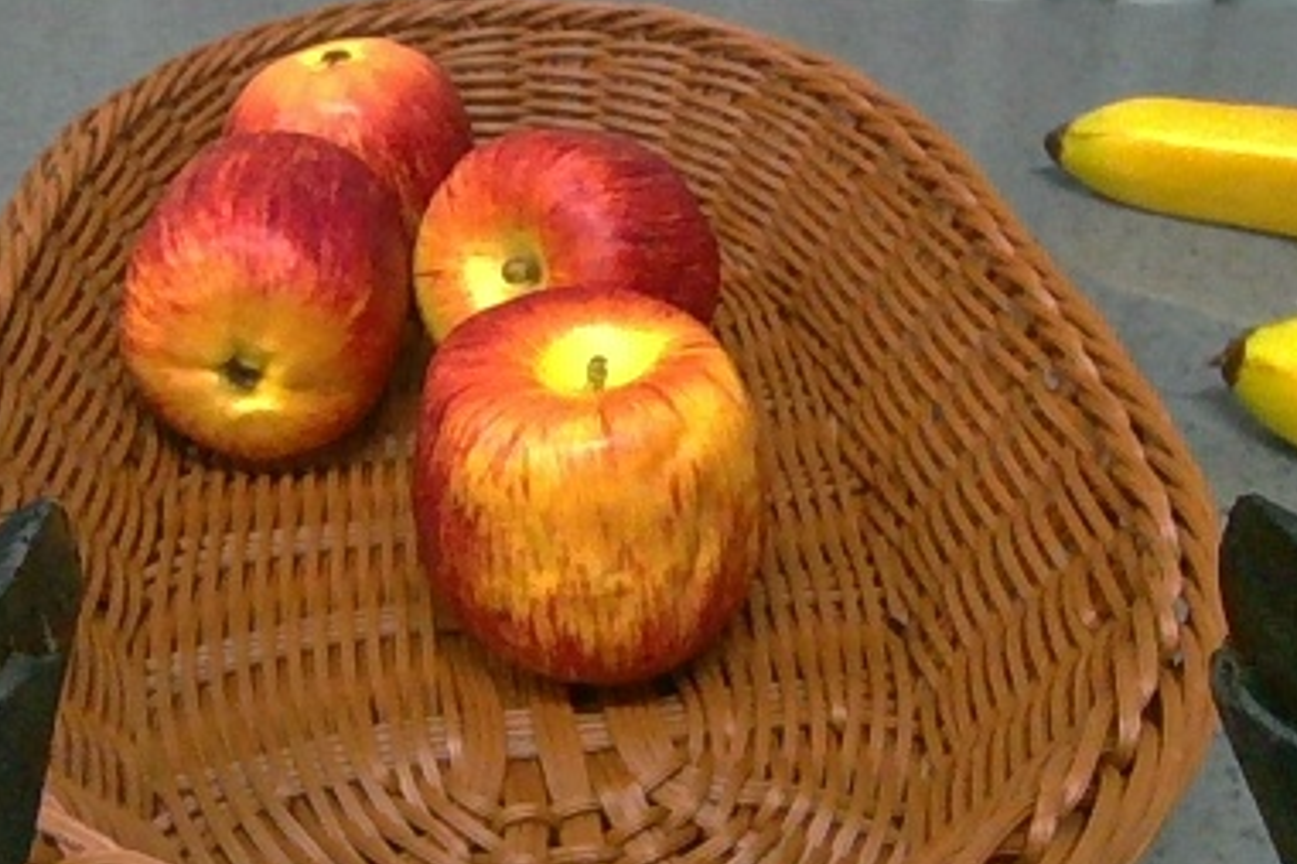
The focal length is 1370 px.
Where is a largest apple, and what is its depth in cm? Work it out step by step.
Position in the image: (581, 483)
Edge pixels: (588, 285), (588, 684)
Size in the image = 684 - 285 = 399 px
True size: about 7.5 cm
Distance = focal length * true size / size in the image = 1370 * 7.5 / 399 = 25.8 cm
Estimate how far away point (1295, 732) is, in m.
0.09
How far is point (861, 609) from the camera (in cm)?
28.4
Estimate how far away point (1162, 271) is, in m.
0.43
